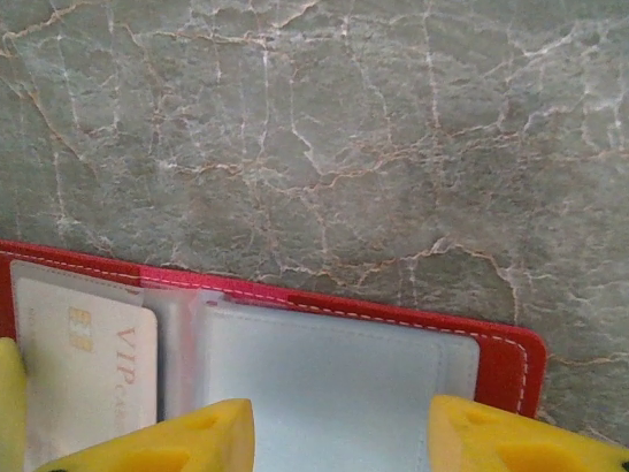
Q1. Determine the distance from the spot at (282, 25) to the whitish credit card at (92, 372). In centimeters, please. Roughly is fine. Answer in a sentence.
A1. The vector from the spot at (282, 25) to the whitish credit card at (92, 372) has a length of 11 cm.

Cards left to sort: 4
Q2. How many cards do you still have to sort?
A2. I still have 4 cards to sort.

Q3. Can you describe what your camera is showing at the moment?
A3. An open red card holder with pale stitching lies on a grey, marble-patterned surface. A pale card marked VIP sits in a clear sleeve on the left, and there are more clear sleeves to the right. My yellow gripper fingers show along the bottom edge.

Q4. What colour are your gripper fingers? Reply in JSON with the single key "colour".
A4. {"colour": "yellow"}

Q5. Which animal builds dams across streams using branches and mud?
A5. The beaver

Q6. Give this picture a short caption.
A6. Open card holder on a marbled surface

